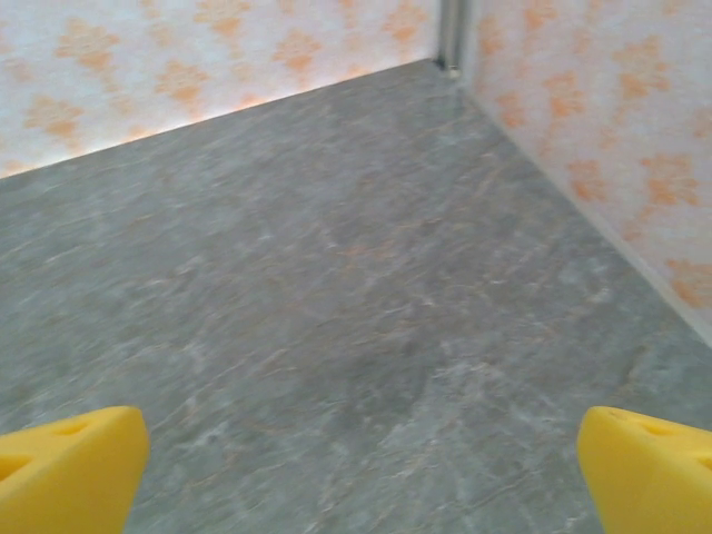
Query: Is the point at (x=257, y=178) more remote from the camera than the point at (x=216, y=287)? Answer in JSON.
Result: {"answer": true}
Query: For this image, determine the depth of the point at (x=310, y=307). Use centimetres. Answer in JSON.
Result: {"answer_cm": 35.2}
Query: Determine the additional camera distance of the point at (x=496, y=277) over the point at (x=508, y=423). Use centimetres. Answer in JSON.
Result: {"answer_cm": 6.9}
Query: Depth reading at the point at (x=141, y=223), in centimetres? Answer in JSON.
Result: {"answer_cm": 42.4}
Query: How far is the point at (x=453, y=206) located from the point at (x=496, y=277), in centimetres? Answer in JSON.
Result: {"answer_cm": 8.5}
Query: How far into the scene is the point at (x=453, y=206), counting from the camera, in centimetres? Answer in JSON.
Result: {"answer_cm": 40.6}
